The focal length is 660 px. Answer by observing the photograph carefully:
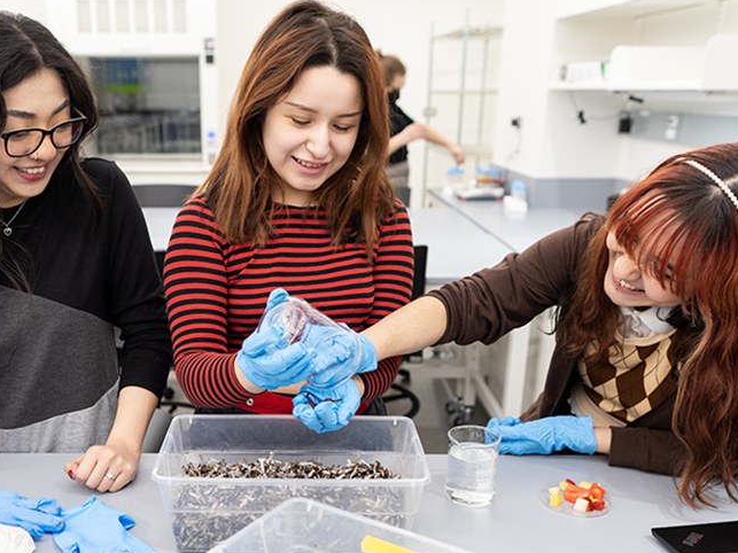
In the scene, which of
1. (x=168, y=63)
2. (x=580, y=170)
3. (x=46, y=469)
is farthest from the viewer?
(x=168, y=63)

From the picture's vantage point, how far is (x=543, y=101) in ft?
11.2

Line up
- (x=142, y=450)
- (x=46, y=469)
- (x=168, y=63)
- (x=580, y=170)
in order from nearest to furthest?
(x=46, y=469) → (x=142, y=450) → (x=580, y=170) → (x=168, y=63)

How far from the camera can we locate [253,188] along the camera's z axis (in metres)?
1.08

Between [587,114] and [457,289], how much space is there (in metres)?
2.57

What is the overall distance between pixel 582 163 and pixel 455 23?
1.97 m

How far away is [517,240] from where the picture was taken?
272 centimetres

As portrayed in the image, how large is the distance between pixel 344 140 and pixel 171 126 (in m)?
3.82

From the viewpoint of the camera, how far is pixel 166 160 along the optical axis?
4570 millimetres

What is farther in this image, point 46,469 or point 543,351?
point 543,351

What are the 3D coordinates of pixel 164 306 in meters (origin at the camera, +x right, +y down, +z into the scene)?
(-0.39, 0.06, 1.21)

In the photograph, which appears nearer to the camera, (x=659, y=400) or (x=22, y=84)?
(x=22, y=84)

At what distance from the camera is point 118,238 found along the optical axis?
1169 mm

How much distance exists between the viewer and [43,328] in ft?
3.63

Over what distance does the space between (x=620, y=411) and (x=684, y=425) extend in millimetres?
172

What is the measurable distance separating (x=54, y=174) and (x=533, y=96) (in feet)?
9.50

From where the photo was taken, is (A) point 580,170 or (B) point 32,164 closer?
(B) point 32,164

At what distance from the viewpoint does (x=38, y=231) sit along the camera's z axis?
3.64ft

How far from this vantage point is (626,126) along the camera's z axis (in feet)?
11.3

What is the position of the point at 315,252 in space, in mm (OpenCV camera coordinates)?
(-94, -40, 1130)

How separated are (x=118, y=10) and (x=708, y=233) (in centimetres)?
416

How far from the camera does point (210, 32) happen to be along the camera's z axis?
169 inches

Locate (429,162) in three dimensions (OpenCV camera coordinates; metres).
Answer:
(0.47, -0.91, 5.34)
